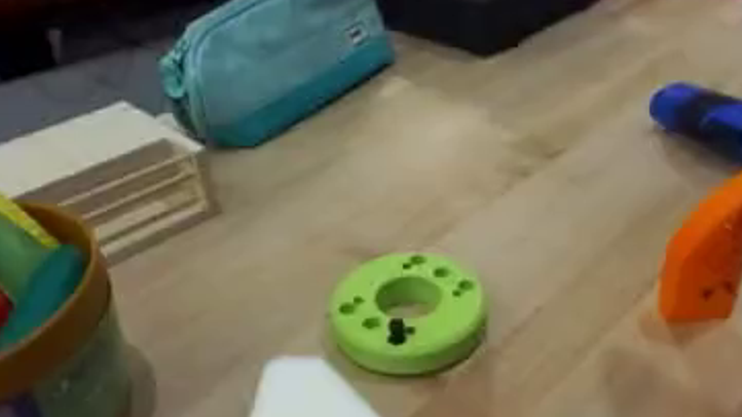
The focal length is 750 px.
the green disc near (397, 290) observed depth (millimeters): 439
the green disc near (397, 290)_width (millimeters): 86
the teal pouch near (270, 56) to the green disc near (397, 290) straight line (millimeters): 277
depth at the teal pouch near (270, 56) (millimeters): 606
